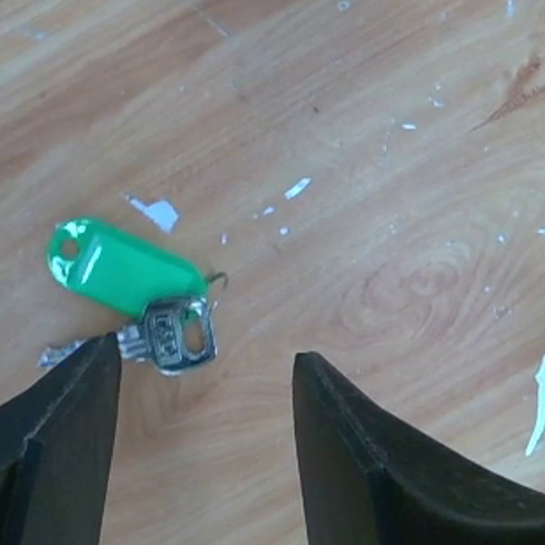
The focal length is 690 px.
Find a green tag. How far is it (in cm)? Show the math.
Pixel: (97, 260)
Endpoints: (50, 240), (178, 295)
Span in pixels = √((178 - 50)² + (295 - 240)²) = 139 px
True span ≈ 4.1 cm
Depth = focal length · true span / span in pixels = 690 · 4.1 / 139 = 20.4 cm
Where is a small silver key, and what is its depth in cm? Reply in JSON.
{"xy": [152, 339], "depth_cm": 20.5}
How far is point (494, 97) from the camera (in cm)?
20.7
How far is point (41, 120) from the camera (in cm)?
19.8
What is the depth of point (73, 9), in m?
0.19
